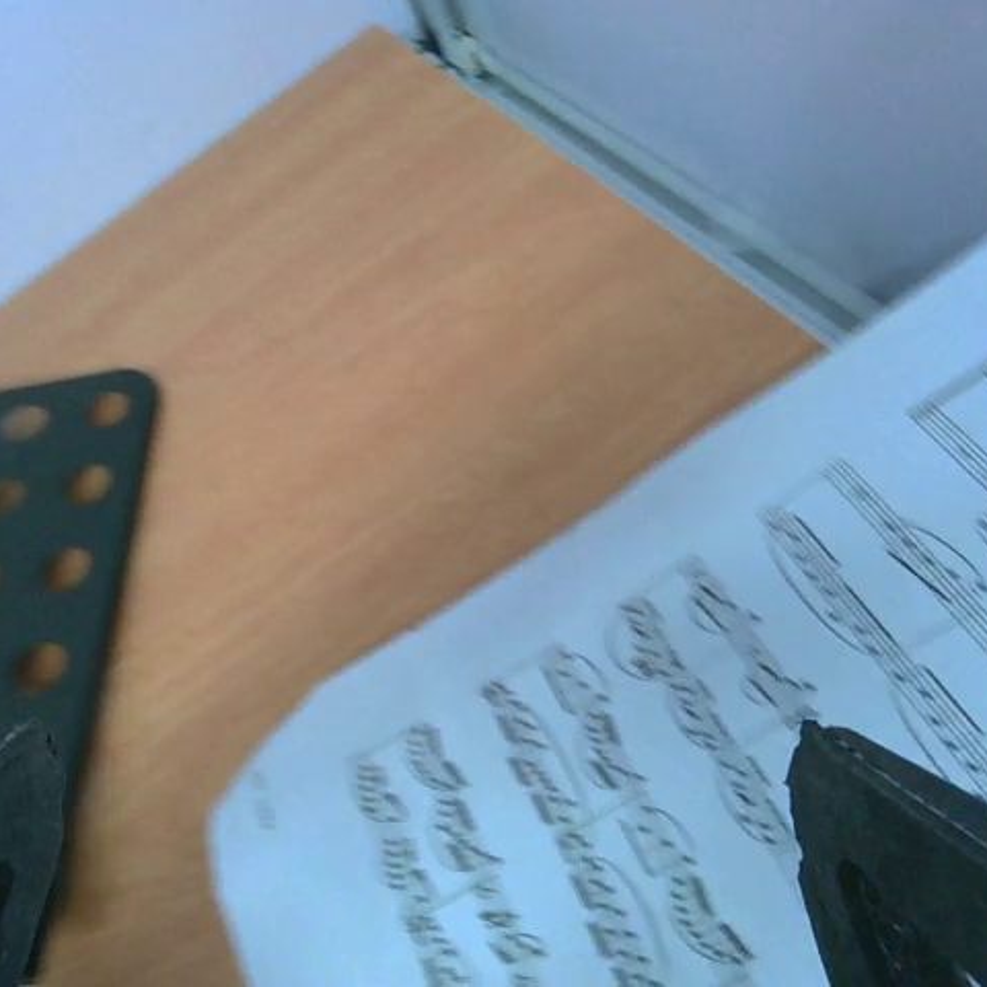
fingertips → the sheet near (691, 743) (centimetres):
13.1
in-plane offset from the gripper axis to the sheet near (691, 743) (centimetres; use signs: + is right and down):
6.8, 7.4
